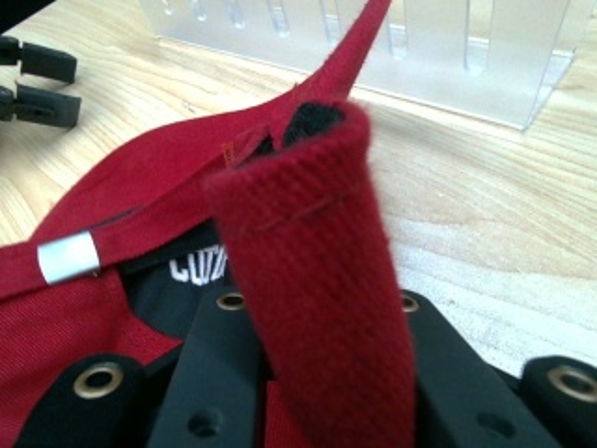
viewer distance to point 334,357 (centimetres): 5.6
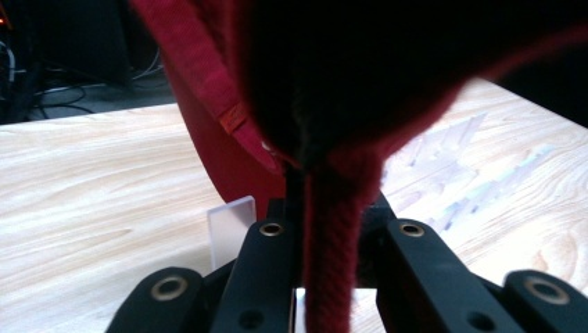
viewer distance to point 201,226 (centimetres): 35.2
